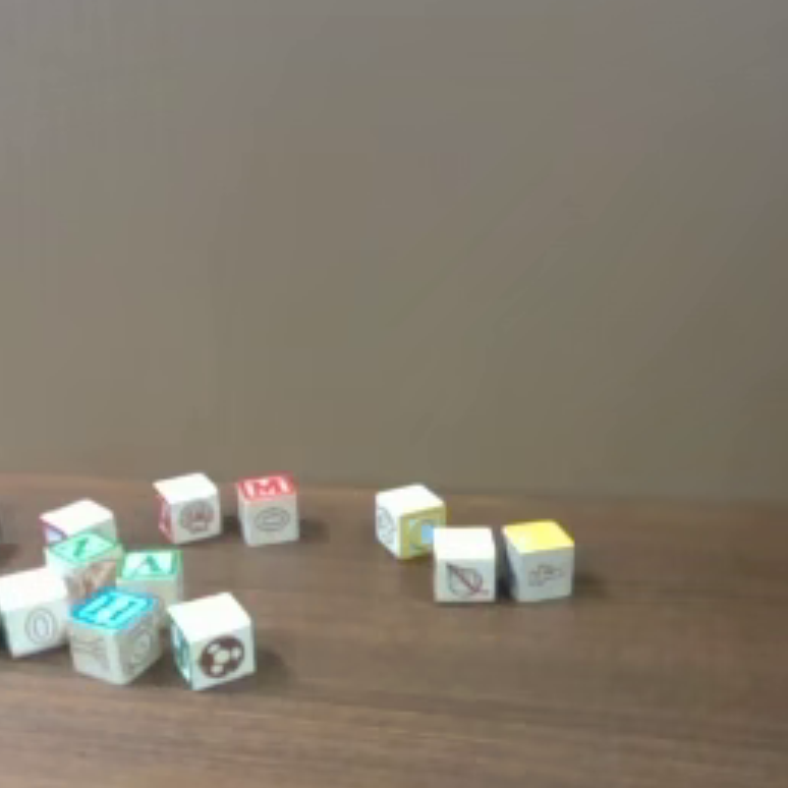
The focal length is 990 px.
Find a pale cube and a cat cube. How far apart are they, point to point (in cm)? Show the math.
Pale cube: pixel (29, 594), depth ≈ 46.8 cm
Cat cube: pixel (117, 618), depth ≈ 44.7 cm
Difference in the image plane ≈ 4.8 cm
Depth difference = 46.8 - 44.7 = 2.1 cm
Total distance = sqrt(difference in the image plane^2 + depth difference^2) = sqrt(4.8^2 + 2.1^2) = 5.2 cm
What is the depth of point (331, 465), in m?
0.649
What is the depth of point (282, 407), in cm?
63.7
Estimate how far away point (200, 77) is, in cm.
56.1
